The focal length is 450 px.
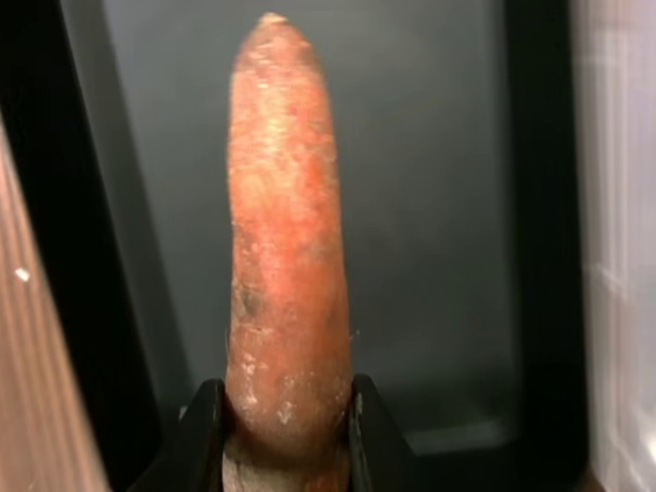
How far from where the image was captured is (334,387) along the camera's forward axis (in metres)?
0.081

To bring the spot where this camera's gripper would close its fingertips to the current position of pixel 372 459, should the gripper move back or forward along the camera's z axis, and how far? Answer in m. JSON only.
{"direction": "back", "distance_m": 0.032}

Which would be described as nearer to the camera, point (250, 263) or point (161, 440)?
point (250, 263)

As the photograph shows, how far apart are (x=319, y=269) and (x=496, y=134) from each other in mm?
131

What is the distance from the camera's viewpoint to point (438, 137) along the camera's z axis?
183mm

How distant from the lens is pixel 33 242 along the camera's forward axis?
0.185 metres

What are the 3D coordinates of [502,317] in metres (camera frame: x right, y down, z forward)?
(0.075, 0.031, 0.199)

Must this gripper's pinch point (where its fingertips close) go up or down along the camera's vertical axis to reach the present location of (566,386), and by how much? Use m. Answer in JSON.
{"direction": "down", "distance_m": 0.024}

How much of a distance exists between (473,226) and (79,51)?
0.176 metres

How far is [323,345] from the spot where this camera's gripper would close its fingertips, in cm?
2.3

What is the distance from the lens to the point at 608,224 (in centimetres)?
19.1

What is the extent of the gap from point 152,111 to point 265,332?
134 millimetres

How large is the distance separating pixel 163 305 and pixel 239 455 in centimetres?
12.6

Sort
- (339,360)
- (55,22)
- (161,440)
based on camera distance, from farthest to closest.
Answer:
(161,440), (55,22), (339,360)

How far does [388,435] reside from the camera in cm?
7.0

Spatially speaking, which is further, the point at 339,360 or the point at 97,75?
the point at 97,75

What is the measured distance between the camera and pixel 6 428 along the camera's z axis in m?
0.201

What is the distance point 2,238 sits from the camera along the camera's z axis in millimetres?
184

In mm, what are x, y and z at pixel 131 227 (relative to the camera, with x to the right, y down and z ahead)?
(-84, -8, 184)

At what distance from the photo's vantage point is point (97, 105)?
0.174 m

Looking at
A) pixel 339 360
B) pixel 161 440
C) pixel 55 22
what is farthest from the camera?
pixel 161 440

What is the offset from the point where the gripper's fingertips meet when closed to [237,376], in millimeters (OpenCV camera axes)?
(-8, -10, -14)

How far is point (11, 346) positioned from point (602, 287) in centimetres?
26.5

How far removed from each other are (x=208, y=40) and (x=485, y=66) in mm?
110

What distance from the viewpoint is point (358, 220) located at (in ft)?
0.616

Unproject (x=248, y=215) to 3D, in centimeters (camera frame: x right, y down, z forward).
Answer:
(-1.6, -0.6, 8.8)
